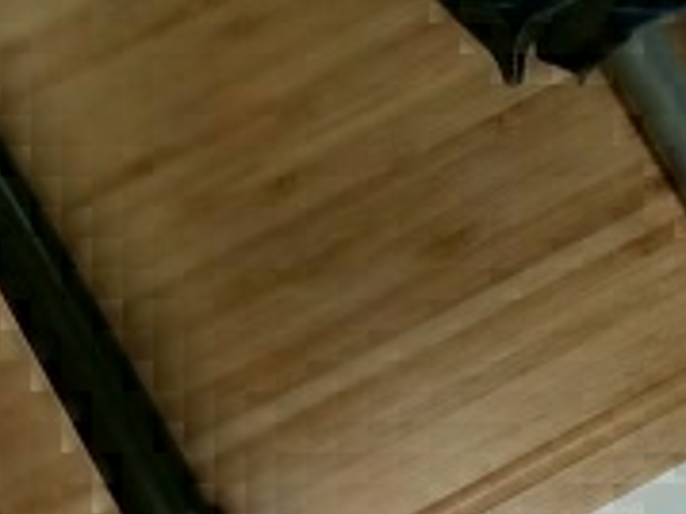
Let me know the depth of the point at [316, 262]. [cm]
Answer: Roughly 38.3 cm from the viewpoint.
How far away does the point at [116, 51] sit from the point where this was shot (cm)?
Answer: 40.4 cm or so.
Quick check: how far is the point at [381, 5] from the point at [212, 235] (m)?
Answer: Somewhere around 0.099 m.
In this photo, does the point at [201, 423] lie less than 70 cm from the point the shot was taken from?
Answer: yes
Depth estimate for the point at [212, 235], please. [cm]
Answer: Estimated at 38.5 cm.
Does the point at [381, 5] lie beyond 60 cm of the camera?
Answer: no
